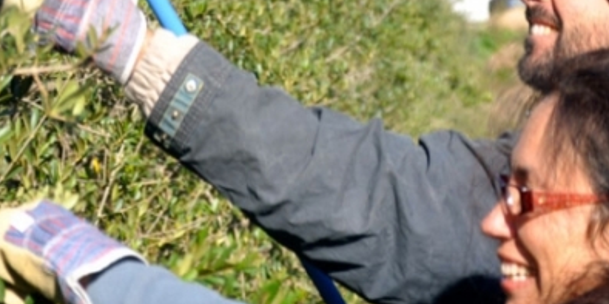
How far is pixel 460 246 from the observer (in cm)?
311

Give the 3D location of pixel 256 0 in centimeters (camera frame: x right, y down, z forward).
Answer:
(-15, -49, 528)

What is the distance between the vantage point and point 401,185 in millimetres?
3092

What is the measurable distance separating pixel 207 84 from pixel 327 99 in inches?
126

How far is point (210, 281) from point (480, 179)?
3.06ft

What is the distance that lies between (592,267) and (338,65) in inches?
160

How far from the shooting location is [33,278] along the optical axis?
6.75ft

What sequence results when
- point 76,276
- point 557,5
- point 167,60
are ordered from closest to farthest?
point 76,276, point 167,60, point 557,5

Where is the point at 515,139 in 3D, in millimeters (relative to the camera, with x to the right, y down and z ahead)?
(382, -22, 2942)

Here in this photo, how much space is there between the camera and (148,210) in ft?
12.5

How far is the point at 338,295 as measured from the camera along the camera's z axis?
3.24 m

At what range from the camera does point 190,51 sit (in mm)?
2719

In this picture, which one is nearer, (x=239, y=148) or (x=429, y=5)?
(x=239, y=148)

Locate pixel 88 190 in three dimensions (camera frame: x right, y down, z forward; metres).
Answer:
(-0.43, 0.08, 3.30)

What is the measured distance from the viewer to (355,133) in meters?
3.12

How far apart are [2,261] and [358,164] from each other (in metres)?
1.11

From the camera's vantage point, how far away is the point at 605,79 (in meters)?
2.48

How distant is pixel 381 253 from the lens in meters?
3.09

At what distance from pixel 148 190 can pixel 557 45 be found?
1092 mm

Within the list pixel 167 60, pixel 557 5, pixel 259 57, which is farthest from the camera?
pixel 259 57

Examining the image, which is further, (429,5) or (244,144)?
(429,5)

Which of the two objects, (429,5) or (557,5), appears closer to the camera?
(557,5)

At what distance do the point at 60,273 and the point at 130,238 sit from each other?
1.53 m
